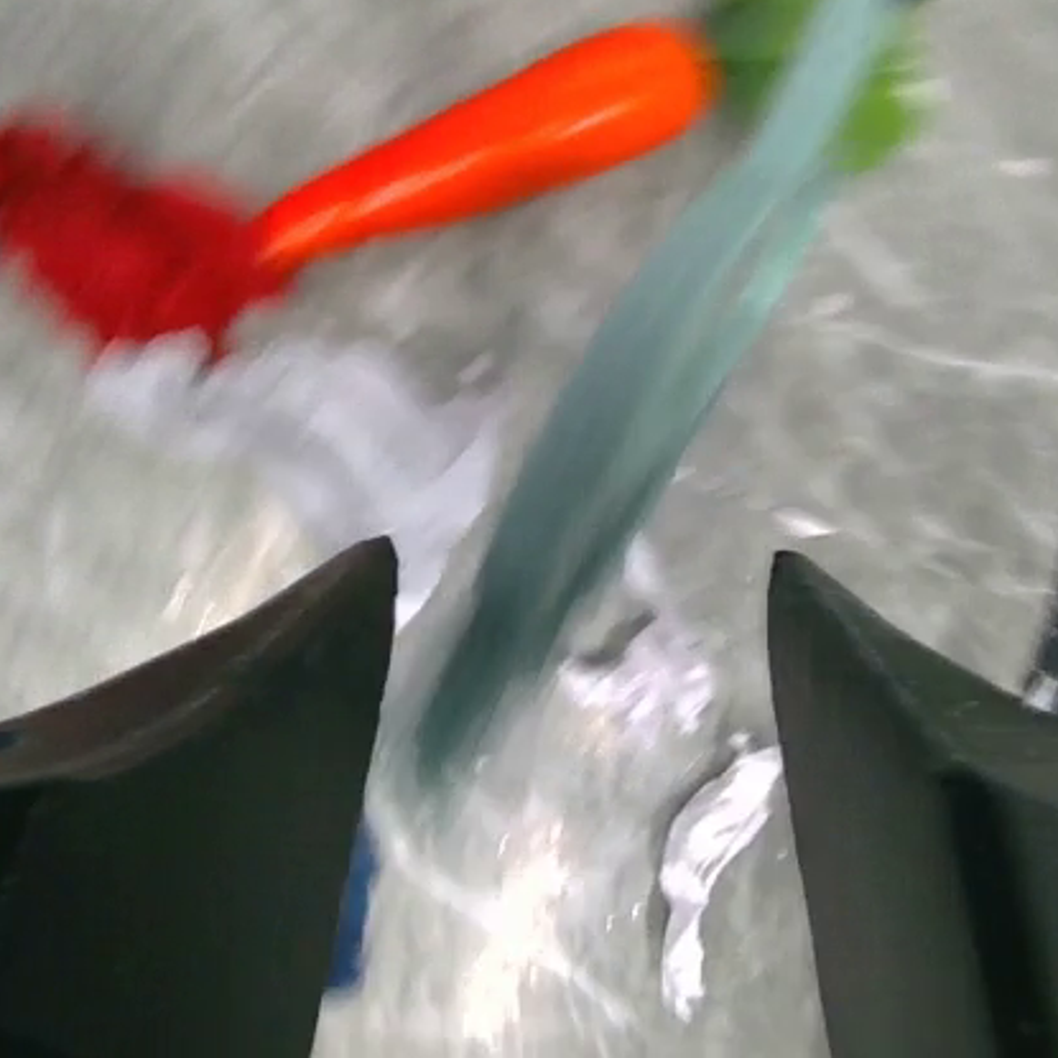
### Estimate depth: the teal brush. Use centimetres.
approx. 12.5 centimeters

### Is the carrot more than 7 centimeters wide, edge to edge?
no

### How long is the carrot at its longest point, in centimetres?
approx. 16.7 centimeters

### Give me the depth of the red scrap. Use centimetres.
approx. 30.3 centimeters

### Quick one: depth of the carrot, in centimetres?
approx. 33.6 centimeters

